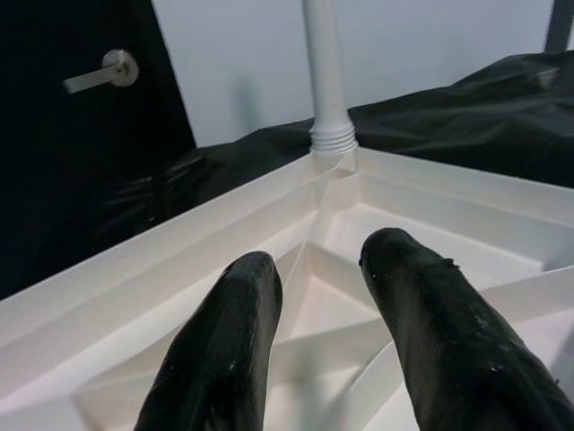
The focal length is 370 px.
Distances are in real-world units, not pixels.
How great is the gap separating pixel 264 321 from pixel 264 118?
0.566 m

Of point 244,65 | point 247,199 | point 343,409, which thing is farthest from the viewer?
point 244,65

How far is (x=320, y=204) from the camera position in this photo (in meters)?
0.328

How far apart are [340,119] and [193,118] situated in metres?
0.301

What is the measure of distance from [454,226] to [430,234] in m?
0.019

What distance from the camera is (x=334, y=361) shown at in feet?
0.595

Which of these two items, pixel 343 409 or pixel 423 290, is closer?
pixel 423 290

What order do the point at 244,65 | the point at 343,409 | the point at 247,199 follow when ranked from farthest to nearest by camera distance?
the point at 244,65, the point at 247,199, the point at 343,409

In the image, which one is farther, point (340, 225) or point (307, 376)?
point (340, 225)

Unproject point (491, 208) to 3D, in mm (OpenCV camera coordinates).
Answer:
(148, -3, 268)

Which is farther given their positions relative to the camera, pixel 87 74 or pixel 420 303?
pixel 87 74

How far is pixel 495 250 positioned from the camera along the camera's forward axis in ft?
0.860

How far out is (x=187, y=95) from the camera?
0.560 metres

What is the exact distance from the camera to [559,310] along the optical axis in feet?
0.658

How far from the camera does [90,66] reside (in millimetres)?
581

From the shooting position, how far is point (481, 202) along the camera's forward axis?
27.4 cm

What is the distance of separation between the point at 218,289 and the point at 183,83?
54.1cm

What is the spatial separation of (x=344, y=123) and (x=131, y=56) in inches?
16.82

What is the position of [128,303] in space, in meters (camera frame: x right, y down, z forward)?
(-0.109, 0.061, 0.245)

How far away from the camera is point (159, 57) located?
22.31 inches

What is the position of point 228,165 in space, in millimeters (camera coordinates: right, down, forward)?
(-83, -64, 489)

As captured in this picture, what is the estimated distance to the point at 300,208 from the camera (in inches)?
13.21

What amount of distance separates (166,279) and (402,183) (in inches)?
8.24
